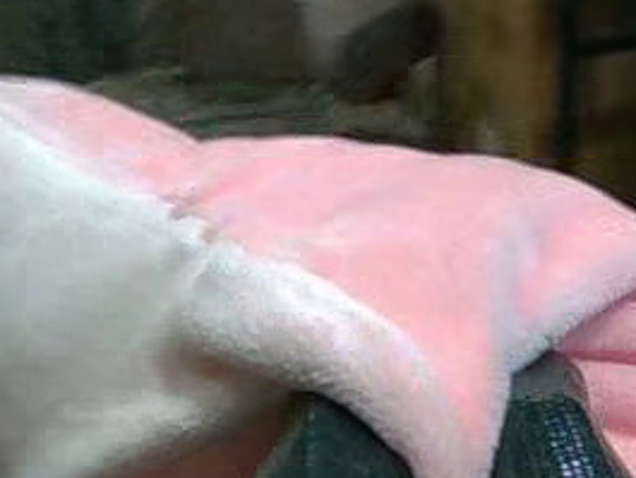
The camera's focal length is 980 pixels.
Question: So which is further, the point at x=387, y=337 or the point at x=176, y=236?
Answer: point at x=176, y=236

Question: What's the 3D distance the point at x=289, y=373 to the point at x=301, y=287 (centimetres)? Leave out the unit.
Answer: 1.0

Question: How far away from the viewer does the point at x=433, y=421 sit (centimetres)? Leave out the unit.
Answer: 7.5

